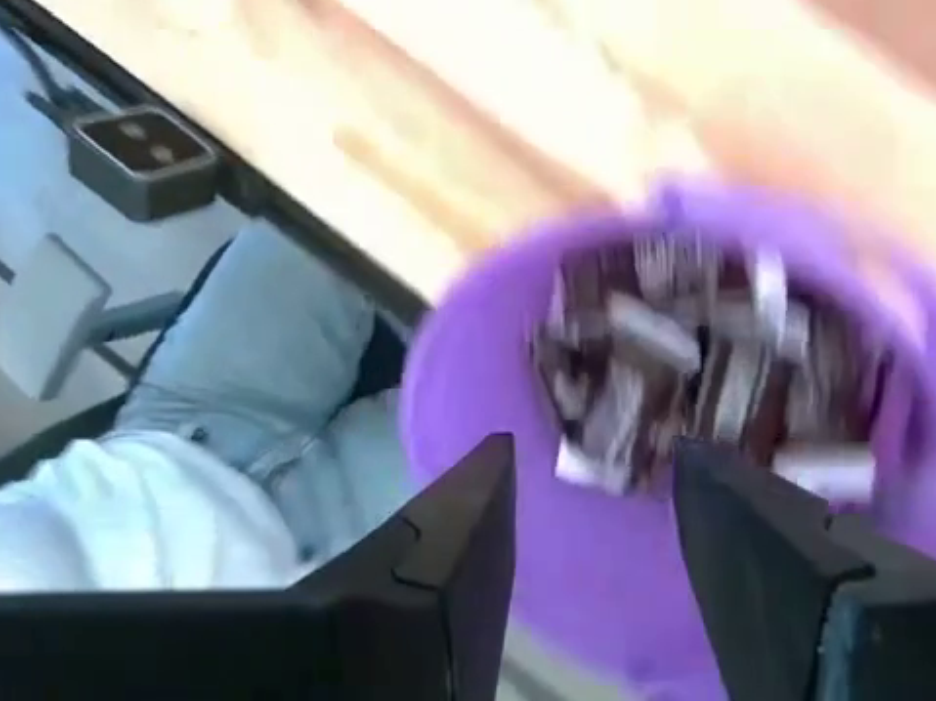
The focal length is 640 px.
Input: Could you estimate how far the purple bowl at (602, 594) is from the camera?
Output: about 210 millimeters
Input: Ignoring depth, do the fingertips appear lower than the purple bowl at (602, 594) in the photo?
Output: no
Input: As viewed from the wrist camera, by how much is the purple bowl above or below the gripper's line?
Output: down: 94 millimeters
